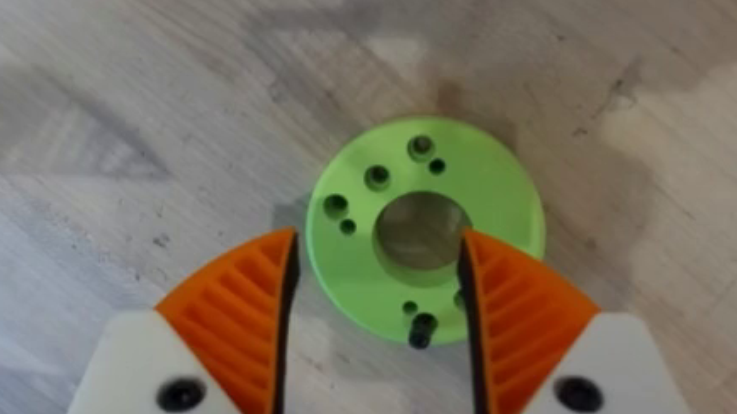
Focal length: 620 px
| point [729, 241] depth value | 24.0 centimetres |
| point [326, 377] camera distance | 27.6 centimetres |
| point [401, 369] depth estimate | 27.0 centimetres |
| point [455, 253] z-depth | 25.0 centimetres |
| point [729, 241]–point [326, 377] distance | 17.4 centimetres |
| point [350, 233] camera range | 23.8 centimetres |
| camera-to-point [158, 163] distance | 25.7 centimetres |
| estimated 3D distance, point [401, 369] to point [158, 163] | 13.6 centimetres |
